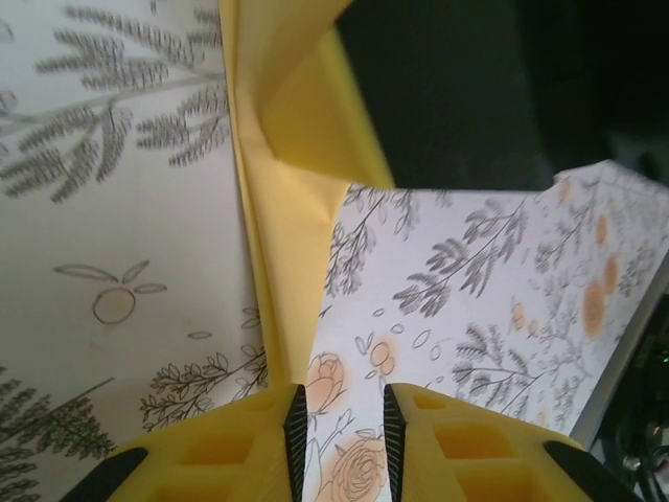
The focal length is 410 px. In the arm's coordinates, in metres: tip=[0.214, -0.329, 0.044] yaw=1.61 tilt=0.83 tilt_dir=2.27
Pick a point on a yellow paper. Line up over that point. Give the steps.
Yellow paper: at (271, 160)
Going straight down, the gripper lands at: (280, 375)
Error right in the picture ≈ -0.004 m
Error up in the picture ≈ 0.060 m
Picture right, in the arm's axes = (cos(yaw), sin(yaw)) = (cos(1.61), sin(1.61)) = (-0.039, 0.999)
Picture up, in the arm's axes = (-sin(yaw), cos(yaw)) = (-0.999, -0.039)
Move = error right × picture right + error up × picture up = -0.004 × (-0.039, 0.999) + 0.060 × (-0.999, -0.039) = (-0.060, -0.006) m
Target = tip + move = (0.214, -0.329) + (-0.060, -0.006) = (0.154, -0.335) m
Length of the move = √((-0.060)² + (-0.006)²) = 0.060 m
Lined up already (within 0.02 m)? 0.060 ≥ 0.02, so no
